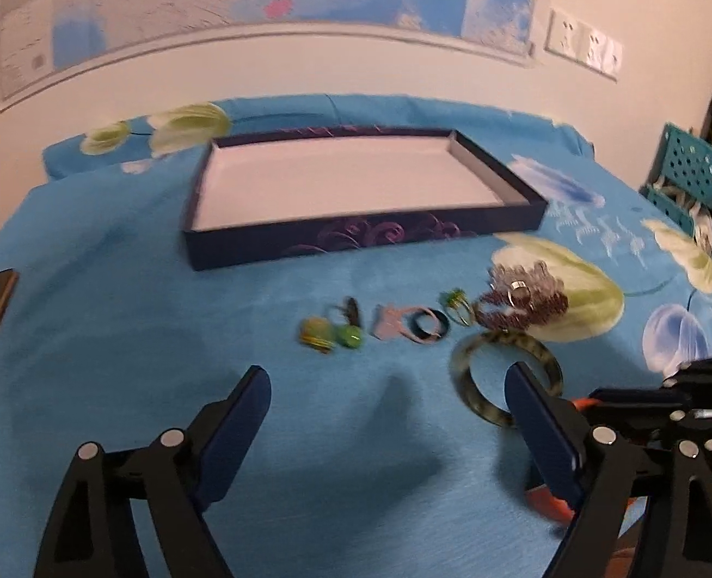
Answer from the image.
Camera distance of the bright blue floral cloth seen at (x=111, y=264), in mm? 209 millimetres.
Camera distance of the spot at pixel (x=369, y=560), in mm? 101 millimetres.
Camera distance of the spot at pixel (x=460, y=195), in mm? 310 millimetres.
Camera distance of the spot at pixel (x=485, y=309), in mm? 205 millimetres.
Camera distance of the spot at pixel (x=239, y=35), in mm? 331 millimetres.
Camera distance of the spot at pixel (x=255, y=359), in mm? 168 millimetres.
